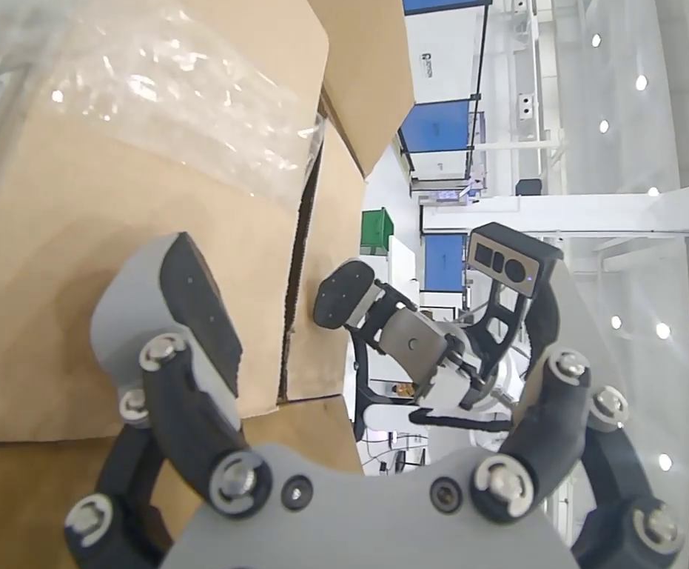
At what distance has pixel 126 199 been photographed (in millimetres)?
112

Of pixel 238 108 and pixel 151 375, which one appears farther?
pixel 238 108

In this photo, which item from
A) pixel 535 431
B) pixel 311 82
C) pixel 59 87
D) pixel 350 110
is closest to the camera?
pixel 535 431

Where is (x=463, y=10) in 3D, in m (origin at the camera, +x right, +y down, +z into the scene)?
(0.937, -2.181, 2.494)

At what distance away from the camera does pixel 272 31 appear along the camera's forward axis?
0.18 meters

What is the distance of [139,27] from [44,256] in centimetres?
8.0

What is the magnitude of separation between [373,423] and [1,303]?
2.17 metres

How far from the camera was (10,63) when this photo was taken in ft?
0.31

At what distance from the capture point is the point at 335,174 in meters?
0.31

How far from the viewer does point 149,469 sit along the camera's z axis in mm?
84

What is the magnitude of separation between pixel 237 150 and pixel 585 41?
6.96 m

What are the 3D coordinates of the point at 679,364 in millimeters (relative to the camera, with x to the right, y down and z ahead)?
(4398, 1090, 4296)

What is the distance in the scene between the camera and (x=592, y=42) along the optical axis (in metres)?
4.63

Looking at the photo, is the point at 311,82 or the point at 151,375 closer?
the point at 151,375

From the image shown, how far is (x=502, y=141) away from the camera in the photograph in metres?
5.58

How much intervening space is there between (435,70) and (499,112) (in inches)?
107.07

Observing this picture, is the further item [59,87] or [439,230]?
[439,230]

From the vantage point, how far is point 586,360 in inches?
3.16

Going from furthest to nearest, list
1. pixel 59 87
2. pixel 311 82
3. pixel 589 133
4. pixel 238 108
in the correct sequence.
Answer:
1. pixel 589 133
2. pixel 311 82
3. pixel 238 108
4. pixel 59 87

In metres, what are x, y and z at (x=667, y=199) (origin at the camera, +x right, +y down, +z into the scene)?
(4.180, -1.064, 4.068)

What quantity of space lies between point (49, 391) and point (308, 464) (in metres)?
0.08

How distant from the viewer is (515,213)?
18.353ft
